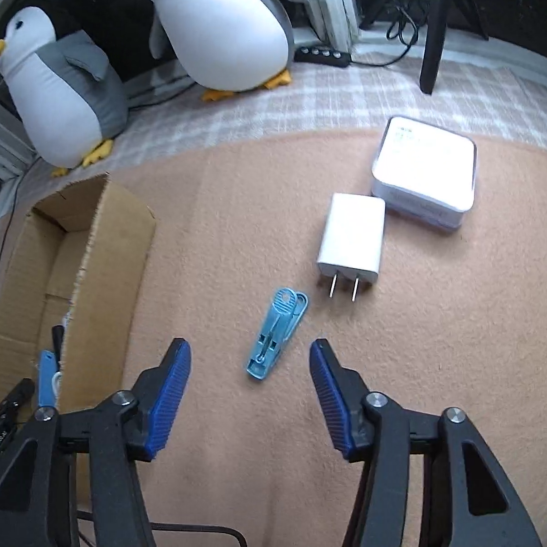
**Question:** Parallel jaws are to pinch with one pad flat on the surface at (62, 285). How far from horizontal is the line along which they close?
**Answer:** 90 deg

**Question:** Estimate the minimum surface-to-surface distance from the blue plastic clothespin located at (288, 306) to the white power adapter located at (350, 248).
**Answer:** 15 mm

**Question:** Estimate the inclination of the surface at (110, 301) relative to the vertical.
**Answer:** 7 deg

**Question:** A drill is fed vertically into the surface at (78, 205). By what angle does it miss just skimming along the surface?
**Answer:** 7 deg

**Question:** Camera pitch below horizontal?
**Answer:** 65 deg

